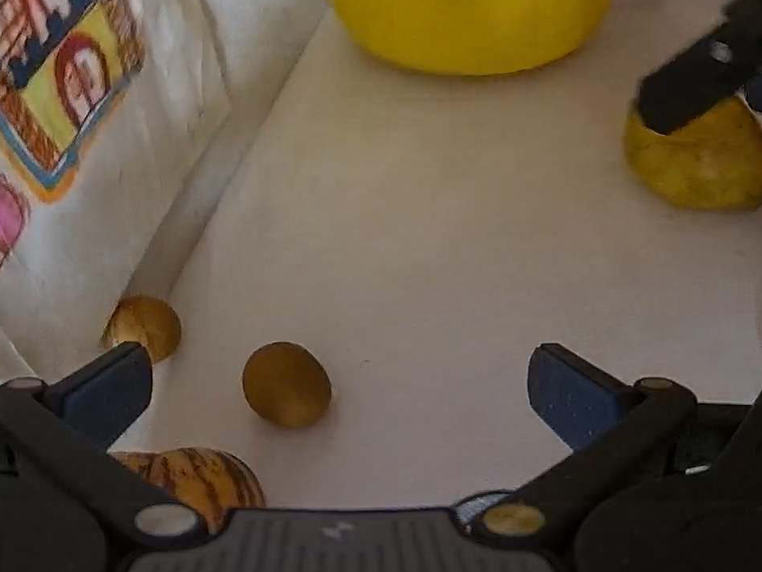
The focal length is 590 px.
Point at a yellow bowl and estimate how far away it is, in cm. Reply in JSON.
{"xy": [469, 5], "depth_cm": 25.8}
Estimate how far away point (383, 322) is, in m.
0.210
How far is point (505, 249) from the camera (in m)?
0.224
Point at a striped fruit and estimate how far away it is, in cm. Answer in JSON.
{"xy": [212, 482], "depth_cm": 13.1}
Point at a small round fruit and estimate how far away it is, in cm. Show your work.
Pixel: (283, 381)
Edges: (253, 353), (319, 419)
Size in pixels = √((319 - 253)² + (419 - 353)²) = 93 px
Real size ≈ 2.9 cm
Depth = focal length · real size / size in pixels = 590 · 2.9 / 93 = 18.4 cm
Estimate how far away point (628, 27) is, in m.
0.334
